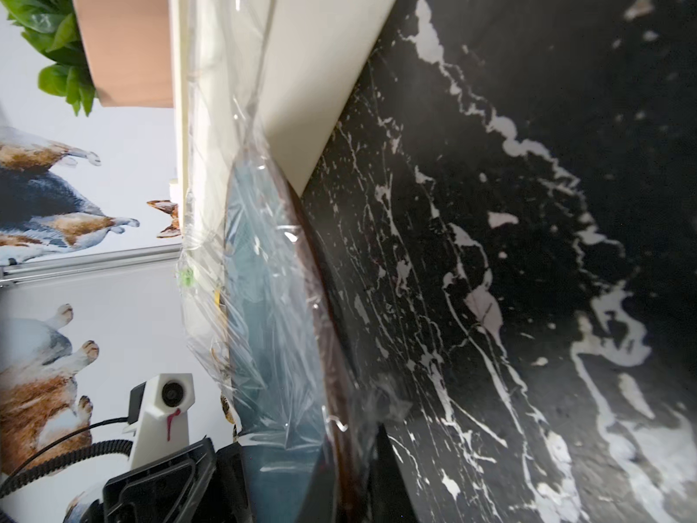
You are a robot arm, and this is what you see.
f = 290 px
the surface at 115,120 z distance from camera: 50.6cm
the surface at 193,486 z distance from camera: 17.2cm
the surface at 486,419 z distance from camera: 12.9cm
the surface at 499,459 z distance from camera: 12.7cm
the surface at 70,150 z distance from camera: 52.5cm
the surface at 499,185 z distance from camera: 10.8cm
